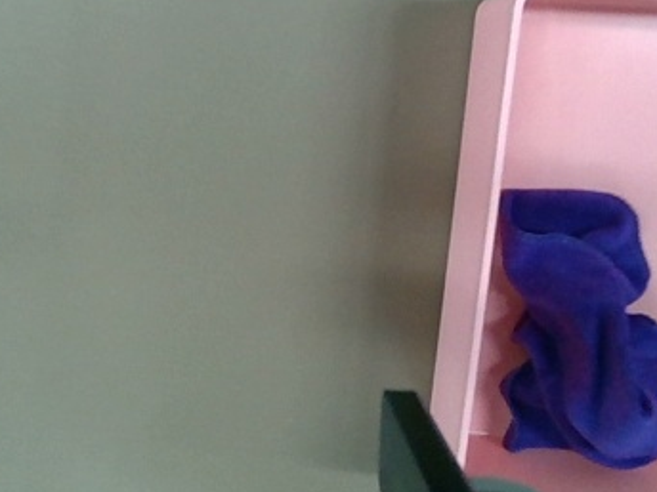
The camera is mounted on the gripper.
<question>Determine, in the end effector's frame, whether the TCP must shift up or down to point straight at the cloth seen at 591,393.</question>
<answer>It's down.</answer>
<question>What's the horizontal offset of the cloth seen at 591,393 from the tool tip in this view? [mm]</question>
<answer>Estimate: 233 mm to the right.</answer>
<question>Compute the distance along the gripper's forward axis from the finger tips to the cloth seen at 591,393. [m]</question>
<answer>Roughly 0.256 m.</answer>
